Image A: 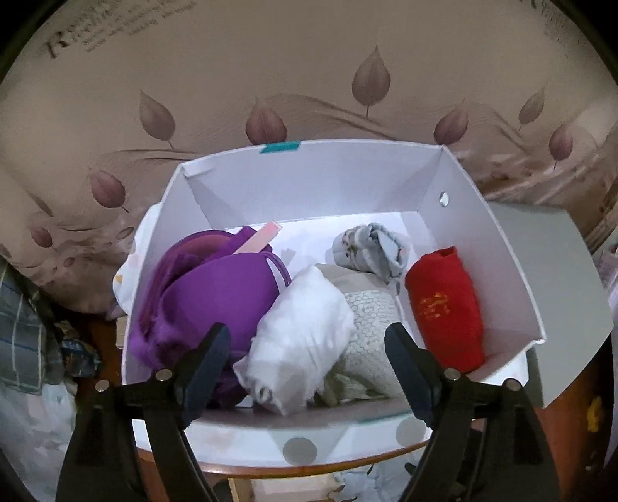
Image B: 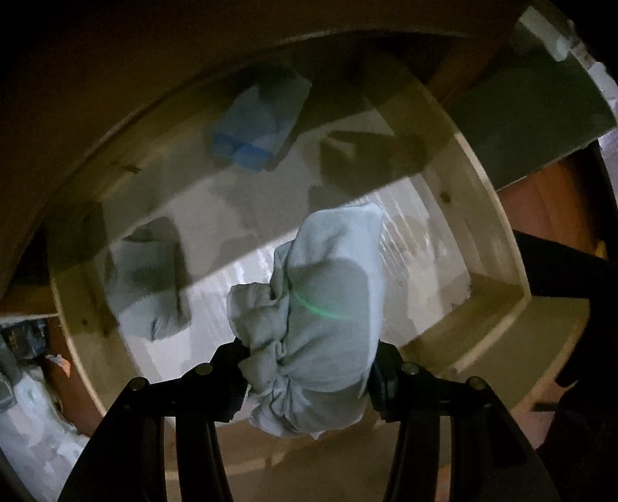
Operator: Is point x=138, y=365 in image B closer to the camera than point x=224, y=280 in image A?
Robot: no
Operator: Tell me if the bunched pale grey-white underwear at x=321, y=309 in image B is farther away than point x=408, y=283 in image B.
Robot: no
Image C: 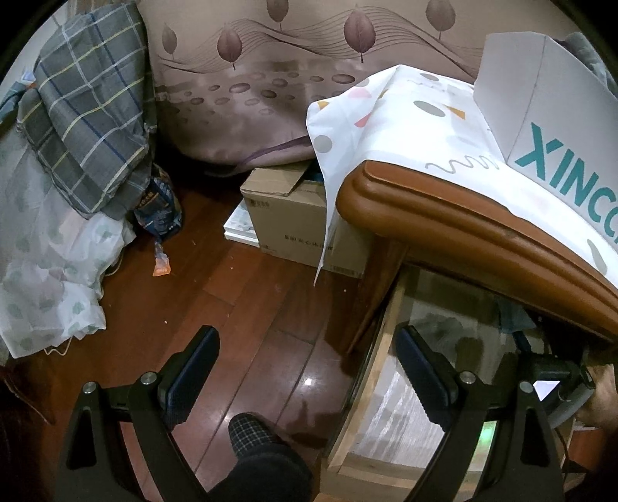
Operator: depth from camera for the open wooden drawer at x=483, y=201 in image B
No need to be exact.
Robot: 17 centimetres
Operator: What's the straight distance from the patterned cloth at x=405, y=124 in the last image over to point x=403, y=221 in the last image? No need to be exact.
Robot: 9 centimetres
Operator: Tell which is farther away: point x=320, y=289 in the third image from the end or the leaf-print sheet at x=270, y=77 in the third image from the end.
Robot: the leaf-print sheet at x=270, y=77 in the third image from the end
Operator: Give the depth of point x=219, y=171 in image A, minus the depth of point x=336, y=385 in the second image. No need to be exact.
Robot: 14 centimetres
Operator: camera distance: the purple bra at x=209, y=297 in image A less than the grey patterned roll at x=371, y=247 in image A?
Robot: yes
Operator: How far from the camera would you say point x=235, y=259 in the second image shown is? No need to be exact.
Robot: 20 centimetres
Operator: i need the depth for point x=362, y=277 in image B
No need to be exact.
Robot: 9 centimetres
